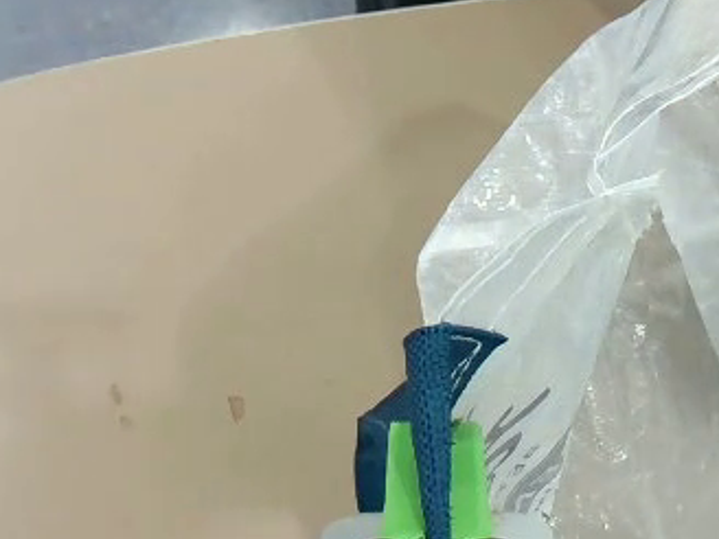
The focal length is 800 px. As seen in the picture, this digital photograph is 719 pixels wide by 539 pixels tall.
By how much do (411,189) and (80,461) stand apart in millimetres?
216

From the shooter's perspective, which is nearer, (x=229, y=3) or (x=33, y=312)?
(x=33, y=312)

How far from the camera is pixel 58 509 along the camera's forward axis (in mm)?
359

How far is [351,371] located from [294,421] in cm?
3.8

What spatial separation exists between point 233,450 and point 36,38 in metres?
1.13

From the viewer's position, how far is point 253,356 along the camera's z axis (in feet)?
1.26

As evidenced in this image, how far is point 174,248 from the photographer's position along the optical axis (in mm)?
386

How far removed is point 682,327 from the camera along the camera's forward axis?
1.339 ft

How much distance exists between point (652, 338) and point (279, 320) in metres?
0.20

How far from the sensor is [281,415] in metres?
0.38

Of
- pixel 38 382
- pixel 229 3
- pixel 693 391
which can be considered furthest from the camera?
pixel 229 3

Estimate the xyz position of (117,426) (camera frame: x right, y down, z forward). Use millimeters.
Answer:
(-118, 76, 370)

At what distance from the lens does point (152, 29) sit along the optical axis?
4.253ft

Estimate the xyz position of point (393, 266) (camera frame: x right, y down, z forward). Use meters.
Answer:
(0.017, -0.002, 0.401)

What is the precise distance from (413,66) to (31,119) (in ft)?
0.67

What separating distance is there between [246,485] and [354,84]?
0.695ft

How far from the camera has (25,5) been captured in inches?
50.10

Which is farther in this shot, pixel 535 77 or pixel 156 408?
pixel 535 77

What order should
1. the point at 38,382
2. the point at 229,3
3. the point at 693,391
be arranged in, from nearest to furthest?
1. the point at 38,382
2. the point at 693,391
3. the point at 229,3

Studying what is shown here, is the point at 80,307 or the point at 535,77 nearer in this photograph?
the point at 80,307

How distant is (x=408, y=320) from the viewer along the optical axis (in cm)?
39.8

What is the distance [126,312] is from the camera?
1.241 feet

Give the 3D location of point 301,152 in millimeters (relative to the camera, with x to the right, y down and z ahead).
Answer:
(-30, -60, 403)
